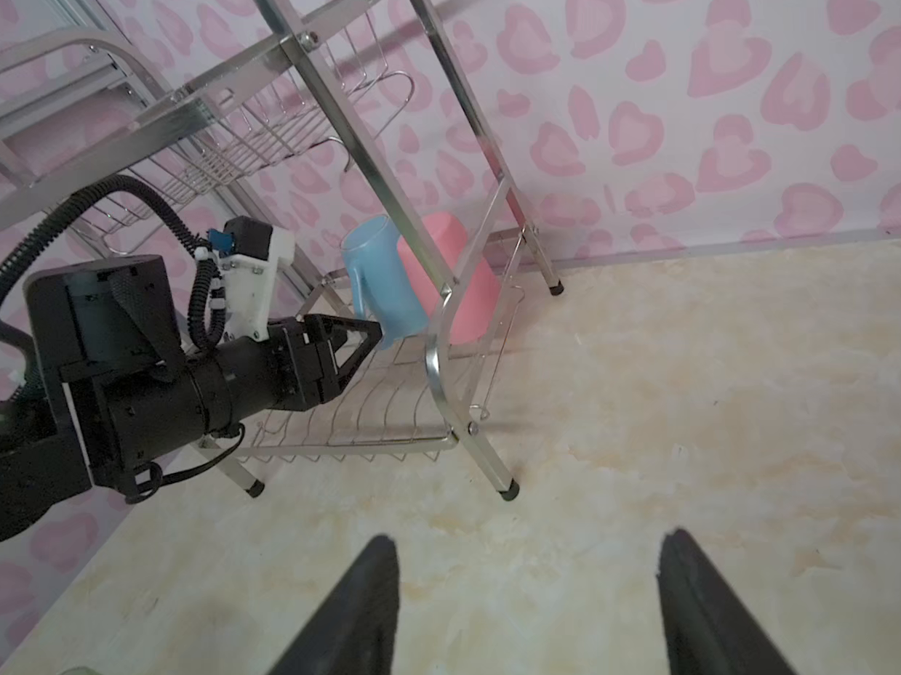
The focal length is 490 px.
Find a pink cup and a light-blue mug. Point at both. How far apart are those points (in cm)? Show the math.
Pink cup: pixel (486, 288), depth ~ 47.5 cm
Light-blue mug: pixel (384, 293), depth ~ 49.1 cm
Difference in the image plane ~ 10.4 cm
Depth difference = 49.1 - 47.5 = 1.6 cm
Distance = sqrt(difference in the image plane**2 + depth difference**2) = sqrt(10.4**2 + 1.6**2) = 10.5 cm
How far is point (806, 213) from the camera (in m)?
0.478
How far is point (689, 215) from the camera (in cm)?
52.7
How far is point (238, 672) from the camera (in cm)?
38.5
